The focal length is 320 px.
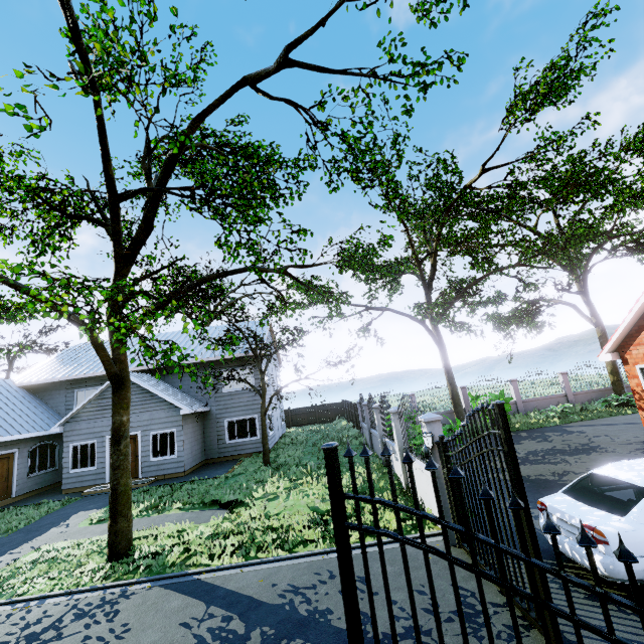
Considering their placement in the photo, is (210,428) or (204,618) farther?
(210,428)

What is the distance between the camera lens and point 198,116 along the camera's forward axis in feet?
26.8

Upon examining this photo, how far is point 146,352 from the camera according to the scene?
583cm

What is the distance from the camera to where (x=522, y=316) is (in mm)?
20844

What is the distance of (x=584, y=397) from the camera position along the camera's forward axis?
20422 millimetres

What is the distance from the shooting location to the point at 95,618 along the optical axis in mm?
5867

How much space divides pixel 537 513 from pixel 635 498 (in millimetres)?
2018

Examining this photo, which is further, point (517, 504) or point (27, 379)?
point (27, 379)

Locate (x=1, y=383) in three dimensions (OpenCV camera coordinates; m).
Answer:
(-18.38, 3.55, 18.47)

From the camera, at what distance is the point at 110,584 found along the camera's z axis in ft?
22.8

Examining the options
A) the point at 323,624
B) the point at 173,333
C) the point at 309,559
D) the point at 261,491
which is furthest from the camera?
the point at 173,333

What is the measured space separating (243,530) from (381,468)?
18.9ft

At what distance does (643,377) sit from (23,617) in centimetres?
1667

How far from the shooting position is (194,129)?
8328mm

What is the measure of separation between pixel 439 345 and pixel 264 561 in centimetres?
1625

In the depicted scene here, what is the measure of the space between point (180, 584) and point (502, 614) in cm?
602

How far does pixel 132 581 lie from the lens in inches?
274

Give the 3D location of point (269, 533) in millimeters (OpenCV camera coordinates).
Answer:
(-1362, 5463, 8305)

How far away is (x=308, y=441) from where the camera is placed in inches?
872

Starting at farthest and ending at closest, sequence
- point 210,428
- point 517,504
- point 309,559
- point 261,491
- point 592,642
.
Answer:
point 210,428, point 261,491, point 309,559, point 592,642, point 517,504

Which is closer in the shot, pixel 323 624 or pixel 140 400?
pixel 323 624

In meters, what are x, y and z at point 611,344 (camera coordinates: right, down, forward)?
(9.46, 0.74, 10.53)

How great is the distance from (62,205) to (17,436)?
41.9 ft
